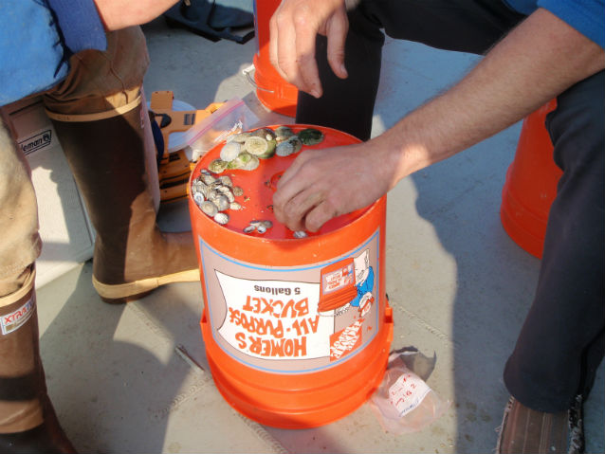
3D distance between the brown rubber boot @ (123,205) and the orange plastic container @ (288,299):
0.44 meters
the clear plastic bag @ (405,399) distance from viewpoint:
1.46 meters
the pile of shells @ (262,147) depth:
1.36 meters
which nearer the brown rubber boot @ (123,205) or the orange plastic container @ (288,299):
the orange plastic container
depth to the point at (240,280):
1.29 meters
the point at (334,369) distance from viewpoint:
1.39 meters
